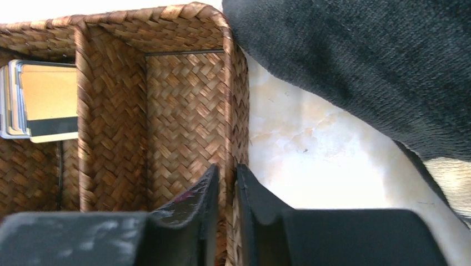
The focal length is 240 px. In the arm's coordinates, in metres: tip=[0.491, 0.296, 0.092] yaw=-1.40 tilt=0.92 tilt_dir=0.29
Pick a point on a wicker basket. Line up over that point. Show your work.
Wicker basket: at (158, 57)
Where the gripper would land: (229, 167)
Error right in the picture: about -0.075 m
Error up in the picture: about 0.092 m
Picture right, in the arm's axes = (cos(yaw), sin(yaw)) = (cos(-1.40), sin(-1.40)) = (0.170, -0.985)
Picture up, in the arm's axes = (-sin(yaw), cos(yaw)) = (0.985, 0.170)
Move = error right * picture right + error up * picture up = -0.075 * (0.170, -0.985) + 0.092 * (0.985, 0.170) = (0.078, 0.090) m
New position = tip + move = (0.491, 0.296) + (0.078, 0.090) = (0.569, 0.386) m
Length of the move = sqrt(0.078^2 + 0.090^2) = 0.119 m
Lined up before the move (within 0.02 m)? 0.119 >= 0.02, so no
